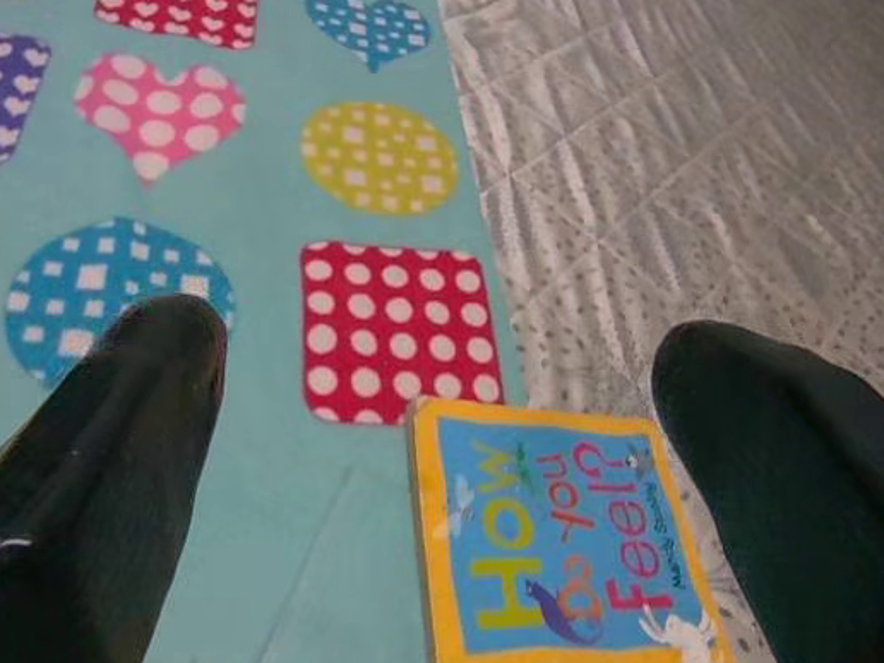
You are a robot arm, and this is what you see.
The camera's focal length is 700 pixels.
Can you estimate how wide the red dotted square seen at (396, 317) actually is in inches?
=> 5.4 in
How distant is the book seen at (567, 588) from the red dotted square seen at (396, 317) in inches?
=> 7.9 in
Guess how far the red dotted square seen at (396, 317) is from the lens. (Unit: inches)
=> 19.2 in
